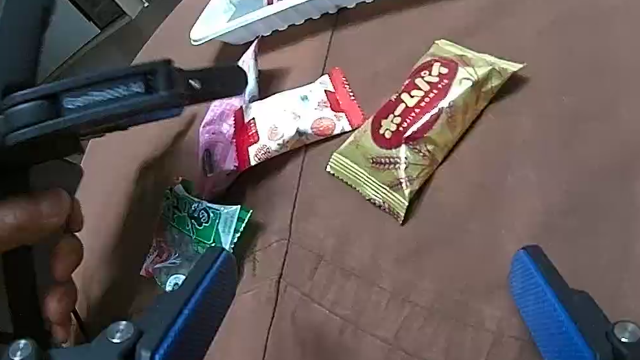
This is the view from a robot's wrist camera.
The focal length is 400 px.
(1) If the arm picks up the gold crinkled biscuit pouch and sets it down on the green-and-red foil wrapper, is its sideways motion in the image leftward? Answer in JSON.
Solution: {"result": "yes"}
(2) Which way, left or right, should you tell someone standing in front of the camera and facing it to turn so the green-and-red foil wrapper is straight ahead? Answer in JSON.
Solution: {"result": "right"}
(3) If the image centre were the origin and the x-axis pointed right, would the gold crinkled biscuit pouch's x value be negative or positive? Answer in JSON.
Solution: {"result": "positive"}
